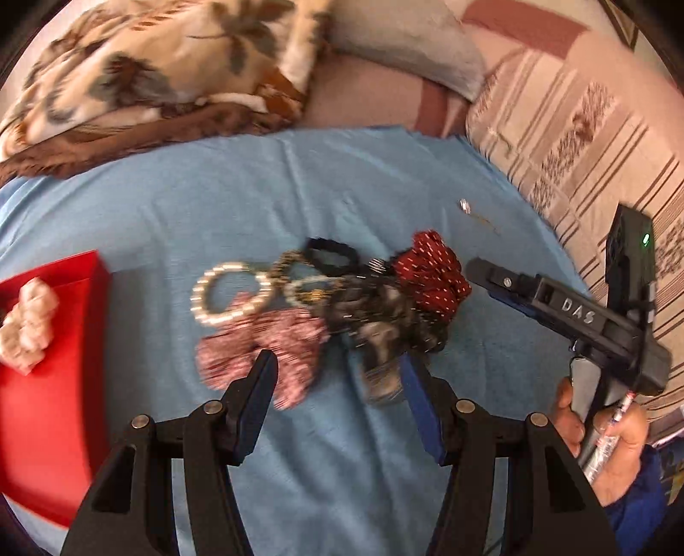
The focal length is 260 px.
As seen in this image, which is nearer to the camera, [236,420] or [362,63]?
[236,420]

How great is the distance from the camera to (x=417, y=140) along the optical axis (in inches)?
18.03

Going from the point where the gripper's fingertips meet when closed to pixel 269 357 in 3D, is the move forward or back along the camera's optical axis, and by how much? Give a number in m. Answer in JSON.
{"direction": "back", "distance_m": 0.021}

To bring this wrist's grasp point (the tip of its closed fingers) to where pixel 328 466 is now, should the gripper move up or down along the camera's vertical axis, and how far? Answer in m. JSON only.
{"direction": "down", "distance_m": 0.088}

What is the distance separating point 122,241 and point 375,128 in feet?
1.551

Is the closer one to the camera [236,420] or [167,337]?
[236,420]

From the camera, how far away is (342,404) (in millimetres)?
178

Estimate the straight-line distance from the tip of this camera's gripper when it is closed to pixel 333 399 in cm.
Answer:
6.7

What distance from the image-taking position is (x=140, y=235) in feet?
0.699

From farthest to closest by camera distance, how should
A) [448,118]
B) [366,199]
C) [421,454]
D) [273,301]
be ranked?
[448,118] > [366,199] > [273,301] > [421,454]

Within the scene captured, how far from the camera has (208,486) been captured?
0.045 m

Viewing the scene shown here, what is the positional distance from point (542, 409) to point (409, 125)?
0.562 metres

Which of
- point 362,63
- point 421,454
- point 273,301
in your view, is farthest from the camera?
point 362,63

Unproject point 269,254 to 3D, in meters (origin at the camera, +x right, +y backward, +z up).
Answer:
(-0.065, -0.236, 0.030)

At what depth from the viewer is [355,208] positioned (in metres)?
0.294

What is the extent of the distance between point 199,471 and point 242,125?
450 millimetres

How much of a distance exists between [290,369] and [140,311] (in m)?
0.144

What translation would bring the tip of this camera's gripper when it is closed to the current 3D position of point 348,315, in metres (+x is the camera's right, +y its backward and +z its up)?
(0.006, -0.040, 0.016)

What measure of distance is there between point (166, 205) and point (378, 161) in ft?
0.997

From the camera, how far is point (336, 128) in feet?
1.413

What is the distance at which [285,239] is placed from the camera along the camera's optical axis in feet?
0.818

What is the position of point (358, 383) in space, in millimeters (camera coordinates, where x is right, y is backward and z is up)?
(14, -190, -73)

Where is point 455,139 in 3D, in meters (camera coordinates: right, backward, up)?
(0.287, -0.531, 0.366)

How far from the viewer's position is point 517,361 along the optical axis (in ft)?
0.737

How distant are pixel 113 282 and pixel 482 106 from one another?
707 millimetres

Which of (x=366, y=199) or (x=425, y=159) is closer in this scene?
(x=366, y=199)

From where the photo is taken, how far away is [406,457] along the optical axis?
0.161 m
